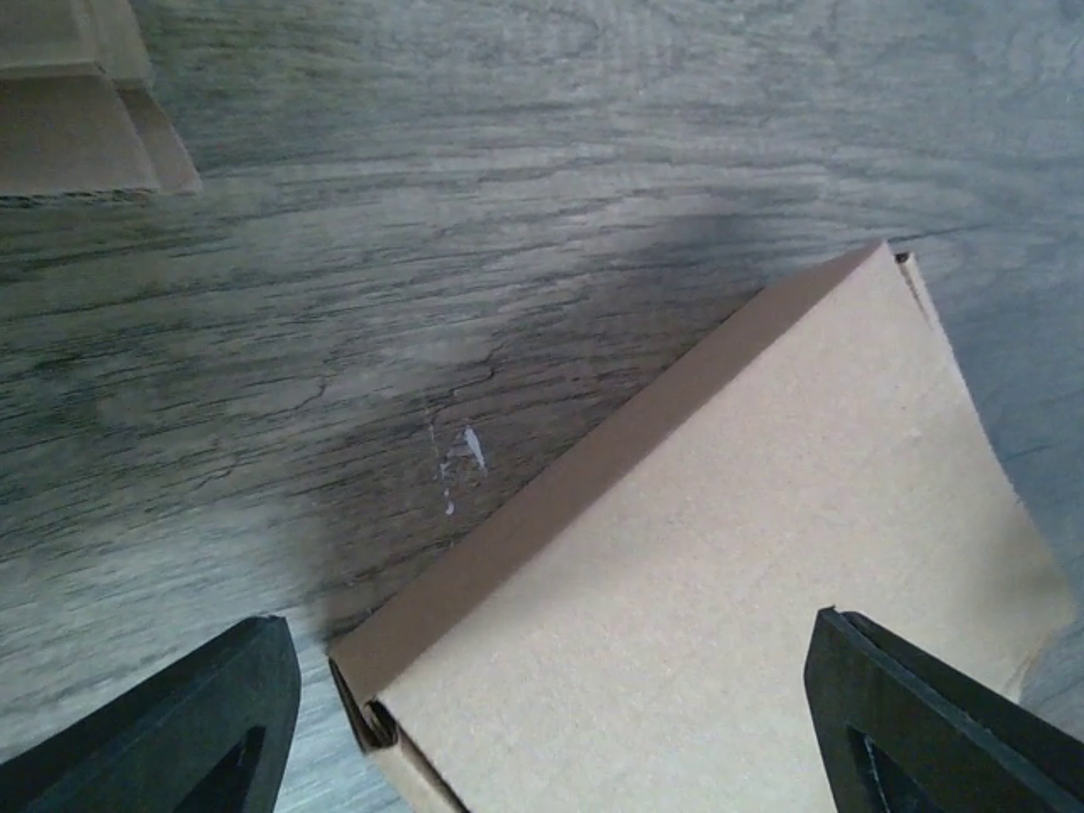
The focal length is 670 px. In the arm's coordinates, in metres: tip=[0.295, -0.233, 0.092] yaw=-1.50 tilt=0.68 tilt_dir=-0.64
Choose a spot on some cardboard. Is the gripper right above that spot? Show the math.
Cardboard: at (600, 652)
Going straight down, the gripper lands at: (468, 606)
Error right in the image ~ 0.027 m
Error up in the image ~ -0.011 m
Image right, in the arm's axes = (cos(yaw), sin(yaw)) = (cos(-1.50), sin(-1.50)) = (0.071, -0.997)
Image up, in the arm's axes = (-sin(yaw), cos(yaw)) = (0.997, 0.071)
Move = error right * image right + error up * image up = 0.027 * (0.071, -0.997) + (-0.011) * (0.997, 0.071) = (-0.009, -0.028) m
New position = tip + move = (0.295, -0.233) + (-0.009, -0.028) = (0.286, -0.261) m
Distance to move = sqrt((-0.009)**2 + (-0.028)**2) = 0.029 m
Lined up (within 0.02 m)? 0.029 >= 0.02, so no
